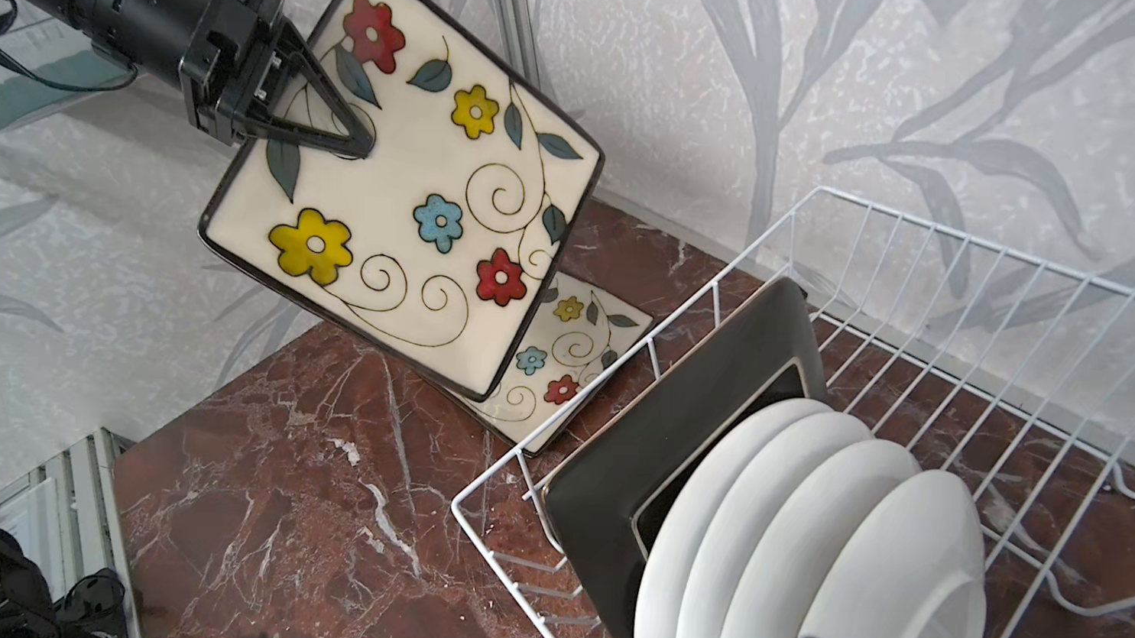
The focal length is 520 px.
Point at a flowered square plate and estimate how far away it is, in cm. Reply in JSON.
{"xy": [414, 238], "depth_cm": 36.4}
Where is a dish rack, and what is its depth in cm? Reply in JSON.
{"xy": [1082, 394], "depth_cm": 43.4}
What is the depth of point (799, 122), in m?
0.51
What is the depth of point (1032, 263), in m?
0.40
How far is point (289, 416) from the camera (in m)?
0.62
